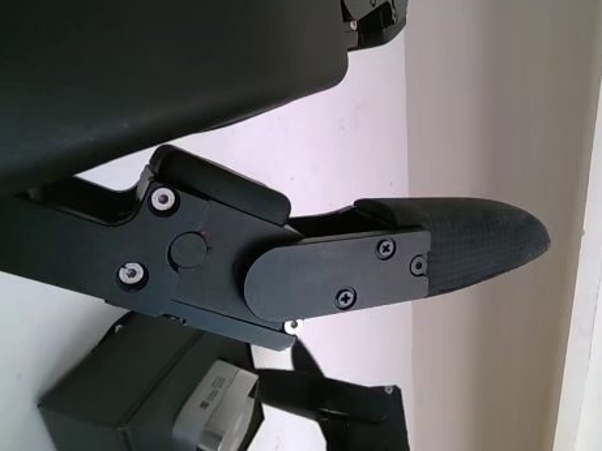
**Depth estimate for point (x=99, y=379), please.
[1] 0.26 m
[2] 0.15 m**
2

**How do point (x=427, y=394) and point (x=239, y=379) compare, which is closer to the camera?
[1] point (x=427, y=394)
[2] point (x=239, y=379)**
2

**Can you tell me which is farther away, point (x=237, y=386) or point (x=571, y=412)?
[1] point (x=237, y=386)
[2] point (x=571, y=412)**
2

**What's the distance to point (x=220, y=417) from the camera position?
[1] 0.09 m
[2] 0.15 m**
2

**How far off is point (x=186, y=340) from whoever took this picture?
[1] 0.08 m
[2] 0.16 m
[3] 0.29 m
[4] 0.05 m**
2

